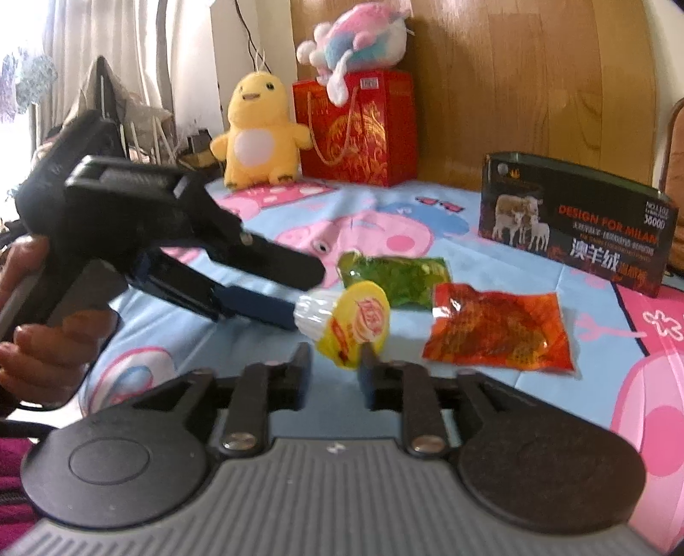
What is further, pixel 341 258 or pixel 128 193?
pixel 341 258

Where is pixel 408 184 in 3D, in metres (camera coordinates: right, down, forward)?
(0.124, -0.149, 0.499)

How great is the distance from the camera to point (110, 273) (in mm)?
147

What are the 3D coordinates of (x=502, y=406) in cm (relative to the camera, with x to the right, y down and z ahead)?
(4.4, 3.4, 6.9)

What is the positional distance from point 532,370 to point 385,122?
417 millimetres

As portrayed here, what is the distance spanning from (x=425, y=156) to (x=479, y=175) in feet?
0.35

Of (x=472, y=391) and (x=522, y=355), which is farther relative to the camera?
(x=522, y=355)

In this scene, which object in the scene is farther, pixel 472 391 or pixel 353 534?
pixel 472 391

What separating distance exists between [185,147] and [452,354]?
840 mm

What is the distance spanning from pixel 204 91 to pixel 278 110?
42.6 cm

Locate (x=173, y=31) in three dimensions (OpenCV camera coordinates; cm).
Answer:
(-52.0, -79.6, 72.1)

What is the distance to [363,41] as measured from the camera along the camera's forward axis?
373mm

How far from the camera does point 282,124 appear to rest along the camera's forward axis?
0.51m

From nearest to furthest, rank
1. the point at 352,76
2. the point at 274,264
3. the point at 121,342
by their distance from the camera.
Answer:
the point at 274,264 < the point at 121,342 < the point at 352,76

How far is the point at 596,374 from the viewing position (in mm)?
127

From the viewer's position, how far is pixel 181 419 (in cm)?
6.0

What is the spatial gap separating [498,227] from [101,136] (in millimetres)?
332

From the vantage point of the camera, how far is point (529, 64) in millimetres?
321

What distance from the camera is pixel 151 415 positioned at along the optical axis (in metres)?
0.06

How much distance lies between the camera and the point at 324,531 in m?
0.04

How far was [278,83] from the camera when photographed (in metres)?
0.48

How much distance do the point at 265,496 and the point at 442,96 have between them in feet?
1.86

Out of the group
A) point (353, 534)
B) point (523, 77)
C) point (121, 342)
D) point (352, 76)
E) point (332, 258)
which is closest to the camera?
point (353, 534)
